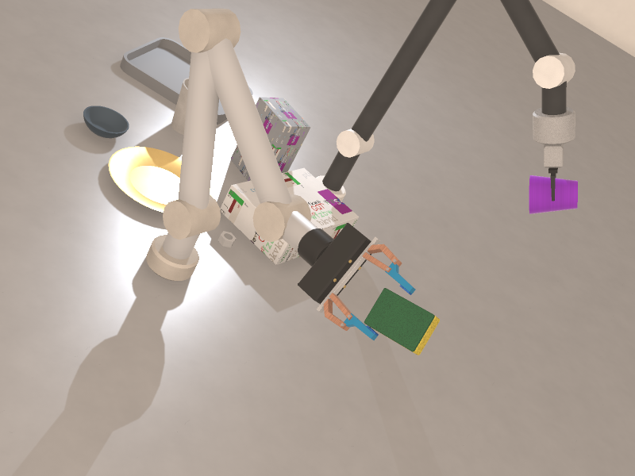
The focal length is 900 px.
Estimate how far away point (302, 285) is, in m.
1.277
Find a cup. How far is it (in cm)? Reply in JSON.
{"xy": [544, 194], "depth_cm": 155.0}
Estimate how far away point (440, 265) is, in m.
1.837
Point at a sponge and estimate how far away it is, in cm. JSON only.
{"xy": [402, 321], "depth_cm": 118.8}
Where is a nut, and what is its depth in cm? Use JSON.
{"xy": [226, 239], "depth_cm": 155.6}
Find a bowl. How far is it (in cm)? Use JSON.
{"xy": [105, 121], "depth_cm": 169.1}
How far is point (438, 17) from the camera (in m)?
1.594
